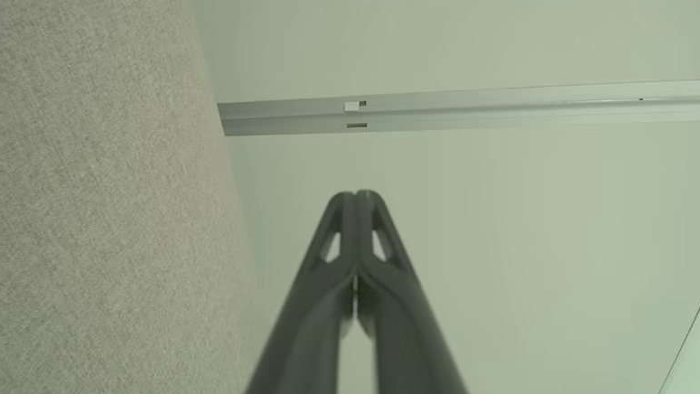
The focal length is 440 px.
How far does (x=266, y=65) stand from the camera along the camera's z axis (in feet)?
2.288

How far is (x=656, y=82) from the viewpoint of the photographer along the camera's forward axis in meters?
0.683

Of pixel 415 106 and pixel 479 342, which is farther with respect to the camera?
pixel 479 342

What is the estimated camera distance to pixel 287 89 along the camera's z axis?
720mm

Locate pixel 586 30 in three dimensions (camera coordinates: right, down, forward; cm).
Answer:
(35.6, -25.1, 64.4)

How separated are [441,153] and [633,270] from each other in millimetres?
486

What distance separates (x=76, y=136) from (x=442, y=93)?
594 mm

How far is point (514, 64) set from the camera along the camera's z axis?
26.67 inches

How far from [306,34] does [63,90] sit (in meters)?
0.513

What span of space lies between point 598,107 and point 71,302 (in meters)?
0.766

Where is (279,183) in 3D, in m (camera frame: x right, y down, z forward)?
(-0.131, -0.028, 0.836)

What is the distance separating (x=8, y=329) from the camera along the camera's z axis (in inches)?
6.77

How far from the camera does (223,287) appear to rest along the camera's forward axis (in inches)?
15.93

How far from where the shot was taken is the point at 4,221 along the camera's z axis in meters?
0.169

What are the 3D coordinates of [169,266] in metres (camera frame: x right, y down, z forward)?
(-0.123, 0.047, 0.301)

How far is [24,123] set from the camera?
0.586 ft

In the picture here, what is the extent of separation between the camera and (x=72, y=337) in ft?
0.679

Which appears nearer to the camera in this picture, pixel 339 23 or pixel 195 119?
pixel 195 119

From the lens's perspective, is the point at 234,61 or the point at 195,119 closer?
the point at 195,119

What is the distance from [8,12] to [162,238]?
0.160 m

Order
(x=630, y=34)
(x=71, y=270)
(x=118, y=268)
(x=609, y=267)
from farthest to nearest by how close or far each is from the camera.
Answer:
1. (x=609, y=267)
2. (x=630, y=34)
3. (x=118, y=268)
4. (x=71, y=270)

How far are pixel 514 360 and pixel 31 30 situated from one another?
113.1 centimetres

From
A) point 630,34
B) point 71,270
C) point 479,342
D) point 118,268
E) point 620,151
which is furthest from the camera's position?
point 479,342
